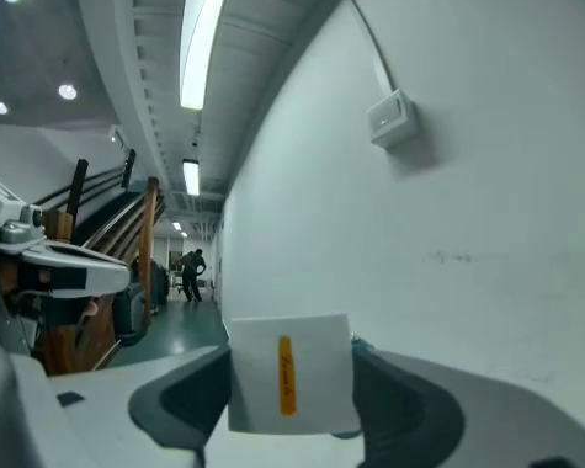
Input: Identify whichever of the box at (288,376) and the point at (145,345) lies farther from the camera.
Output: the point at (145,345)
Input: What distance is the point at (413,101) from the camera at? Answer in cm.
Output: 28.9 centimetres
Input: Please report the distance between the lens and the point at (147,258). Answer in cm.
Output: 233.0 centimetres
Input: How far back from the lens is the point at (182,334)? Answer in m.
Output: 2.125 metres
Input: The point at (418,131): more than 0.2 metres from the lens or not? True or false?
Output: true
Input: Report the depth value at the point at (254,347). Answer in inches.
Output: 3.3 inches
